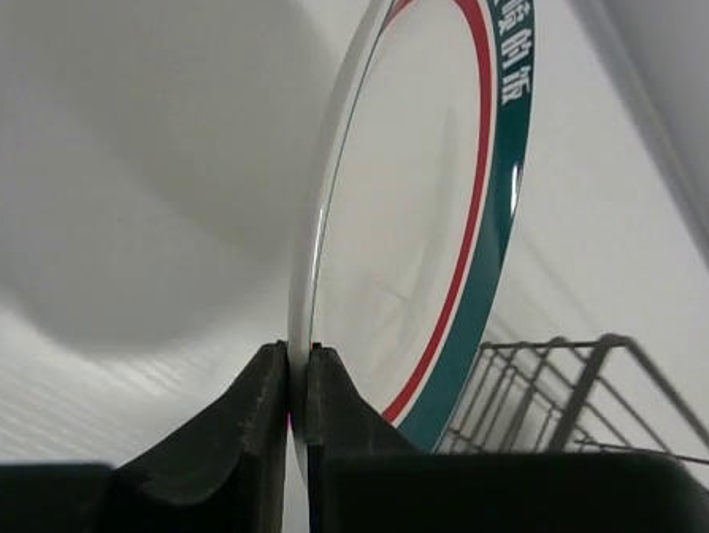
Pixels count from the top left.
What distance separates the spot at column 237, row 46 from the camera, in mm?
297mm
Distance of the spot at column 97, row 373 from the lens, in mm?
272mm
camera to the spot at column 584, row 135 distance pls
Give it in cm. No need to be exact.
49cm
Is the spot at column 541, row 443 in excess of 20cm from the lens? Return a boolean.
True
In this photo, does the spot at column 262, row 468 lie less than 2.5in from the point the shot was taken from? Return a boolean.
False
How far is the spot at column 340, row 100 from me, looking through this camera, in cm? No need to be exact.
14cm
